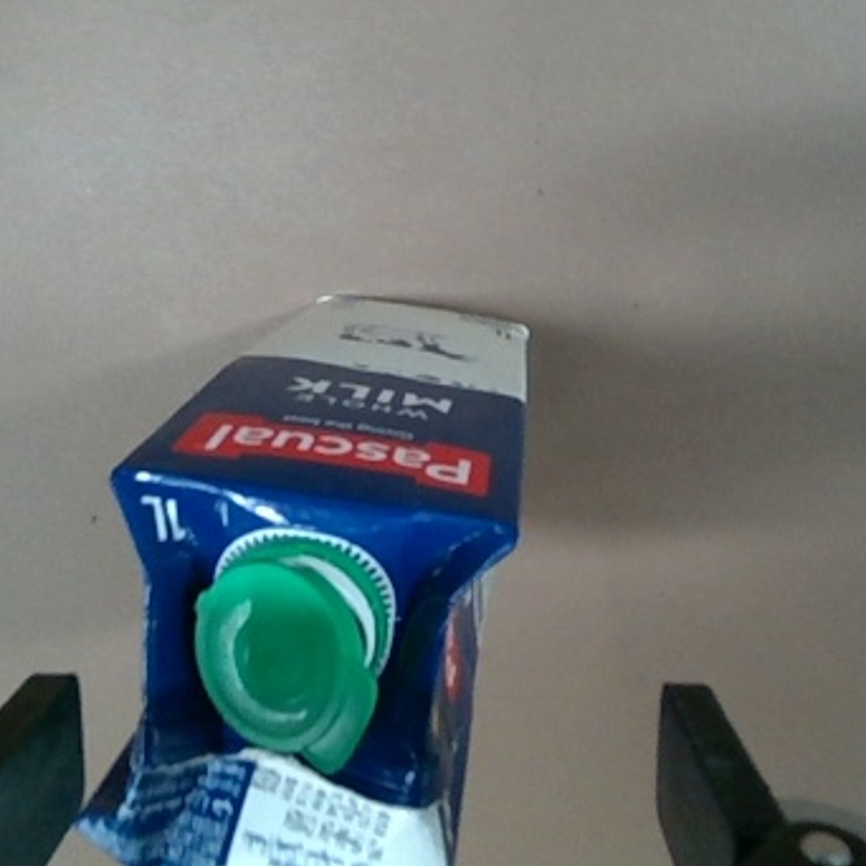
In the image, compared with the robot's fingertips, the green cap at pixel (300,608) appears higher.
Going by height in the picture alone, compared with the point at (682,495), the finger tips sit lower.
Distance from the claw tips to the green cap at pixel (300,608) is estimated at 31mm.
